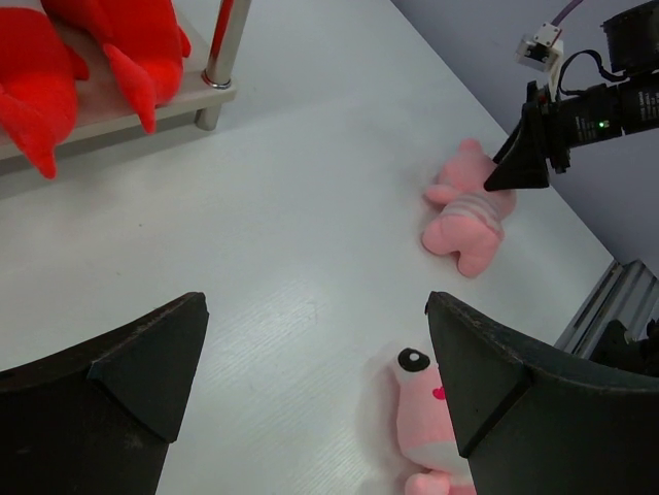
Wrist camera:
Sideways direction to move the gripper toward the pink plush toy at pixel (467, 229)?
right
i want the pink plush toy at pixel (467, 229) where the metal leg at pixel (232, 18) is. how far left/right, up/down and forward/back in camera terms?
9.9 inches left, 7.1 inches up, 4.9 inches back
